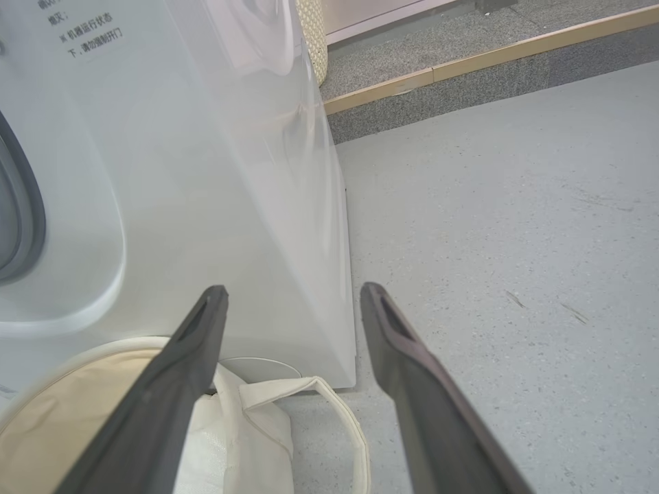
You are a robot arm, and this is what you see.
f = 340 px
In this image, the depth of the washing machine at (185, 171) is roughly 19 centimetres.
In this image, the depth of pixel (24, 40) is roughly 15 centimetres.
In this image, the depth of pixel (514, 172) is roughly 67 centimetres.
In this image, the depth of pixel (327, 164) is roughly 53 centimetres.
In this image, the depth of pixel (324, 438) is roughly 42 centimetres.
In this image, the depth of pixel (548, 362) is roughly 44 centimetres.
